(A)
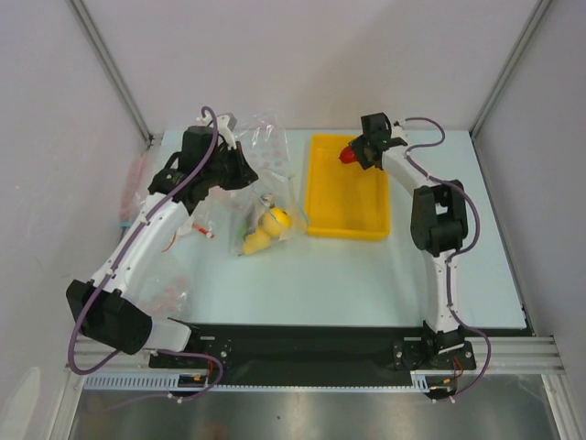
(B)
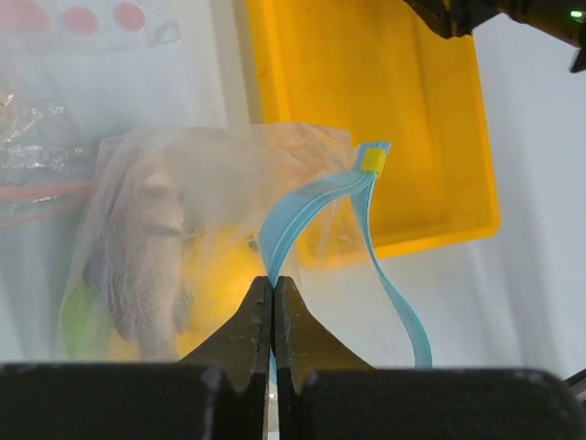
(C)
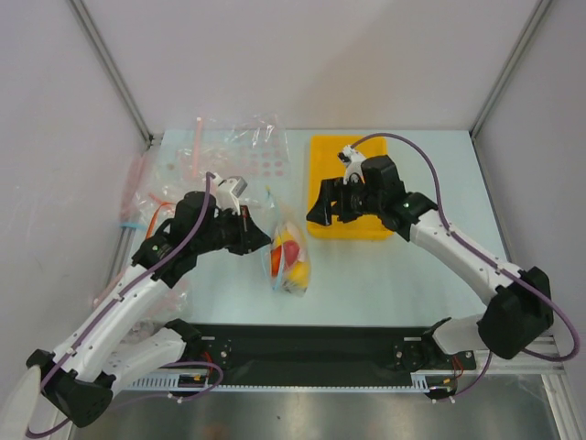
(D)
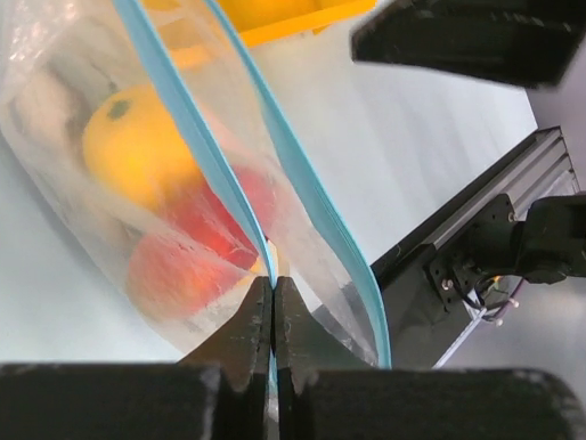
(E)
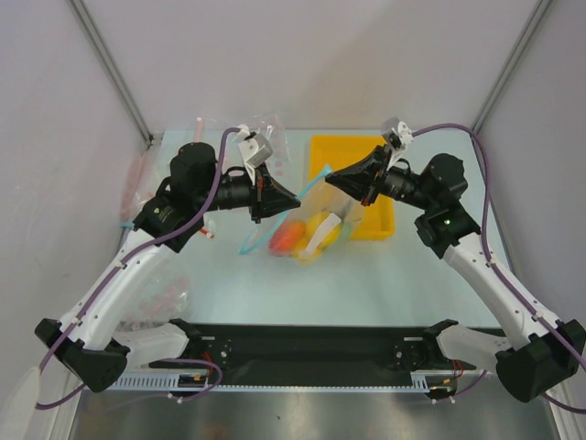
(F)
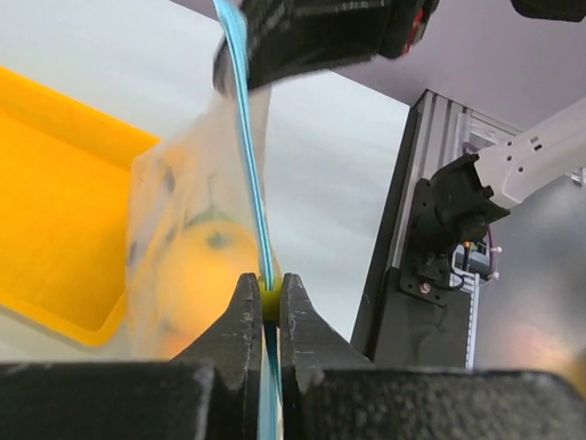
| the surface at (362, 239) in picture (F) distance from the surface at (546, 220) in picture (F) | 13.1 inches |
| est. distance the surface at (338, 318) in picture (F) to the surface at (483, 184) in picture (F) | 9.0 inches |
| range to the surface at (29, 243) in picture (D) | 12.0 inches |
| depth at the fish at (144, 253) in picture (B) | 13.2 inches |
